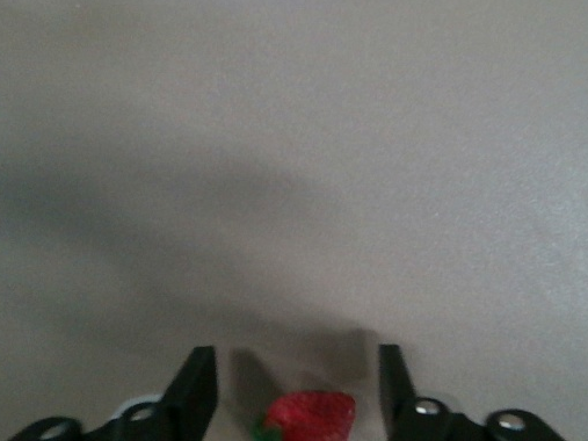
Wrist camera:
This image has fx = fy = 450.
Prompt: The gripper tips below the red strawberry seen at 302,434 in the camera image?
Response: No.

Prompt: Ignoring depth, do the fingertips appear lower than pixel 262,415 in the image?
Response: No.

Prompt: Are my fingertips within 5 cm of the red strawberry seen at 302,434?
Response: Yes.

